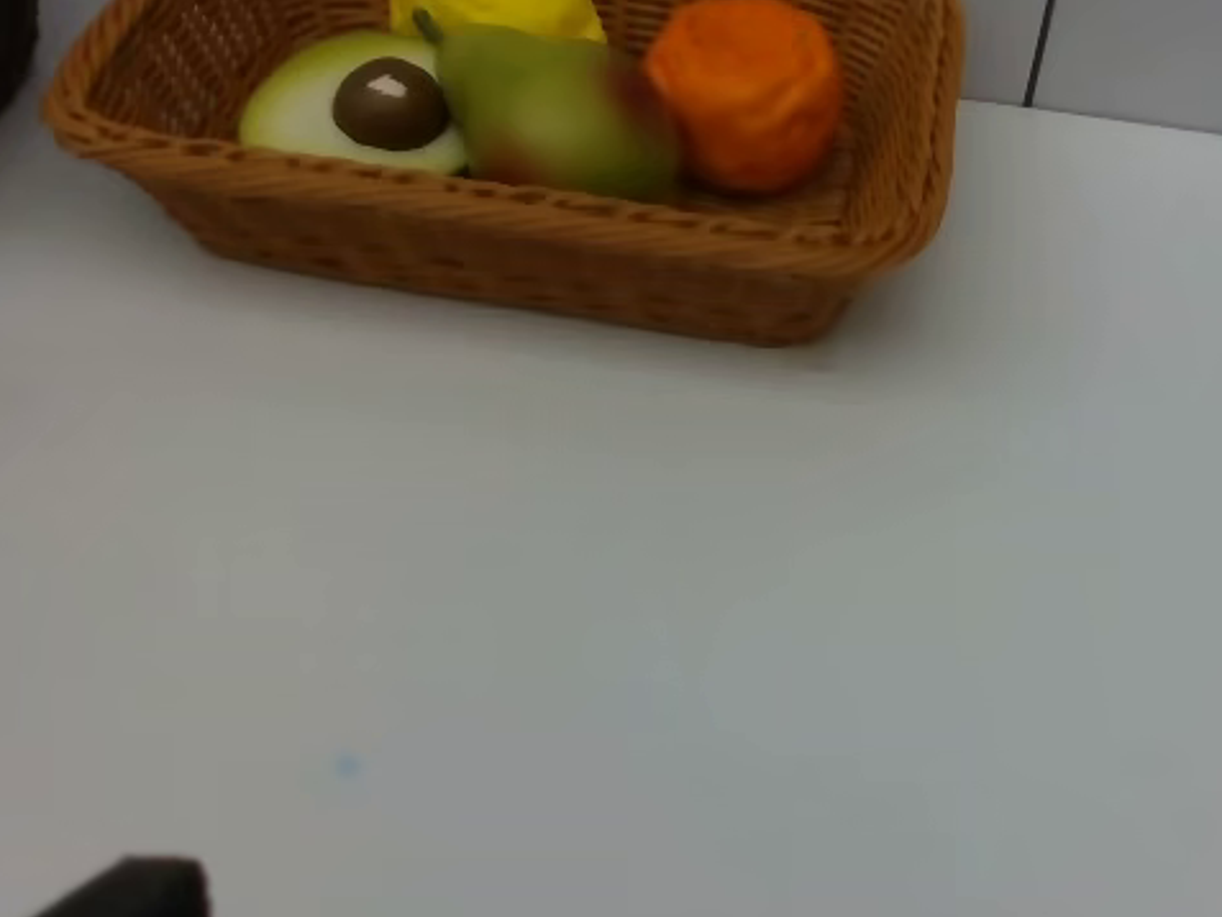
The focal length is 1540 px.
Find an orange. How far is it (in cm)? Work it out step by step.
Position in the image: (744, 67)
Opposite edges: (678, 122), (835, 54)
Apparent span = sqrt((835 - 678)**2 + (122 - 54)**2) = 171 px
True span ~ 6.3 cm
Distance from the camera = focal length * true span / apparent span = 1540 * 6.3 / 171 = 56.7 cm
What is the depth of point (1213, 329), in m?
0.58
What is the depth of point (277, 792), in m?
0.42
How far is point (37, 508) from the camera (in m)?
0.48
